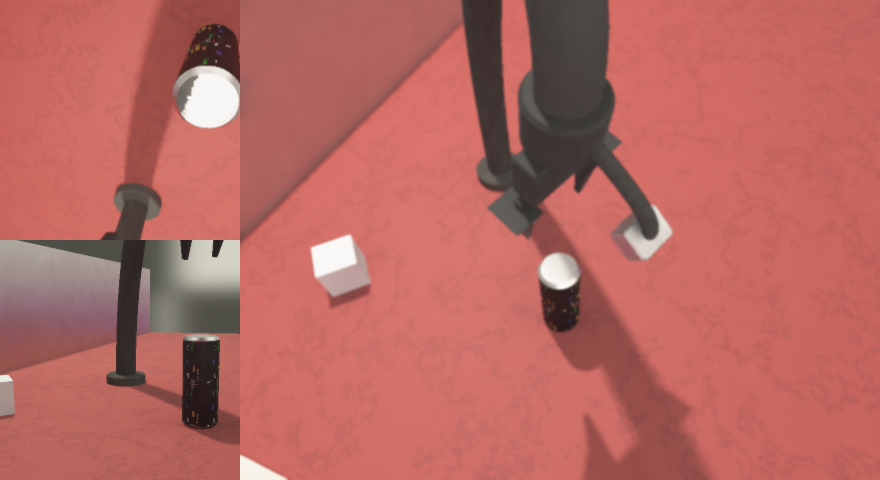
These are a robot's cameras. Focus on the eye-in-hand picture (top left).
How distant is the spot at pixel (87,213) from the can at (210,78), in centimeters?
48.6 cm

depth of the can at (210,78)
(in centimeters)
17.4 cm

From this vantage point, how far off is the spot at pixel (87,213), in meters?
0.578 m

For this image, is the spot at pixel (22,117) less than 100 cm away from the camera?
yes

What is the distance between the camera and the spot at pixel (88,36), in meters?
0.336 m

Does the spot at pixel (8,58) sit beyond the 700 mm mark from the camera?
no

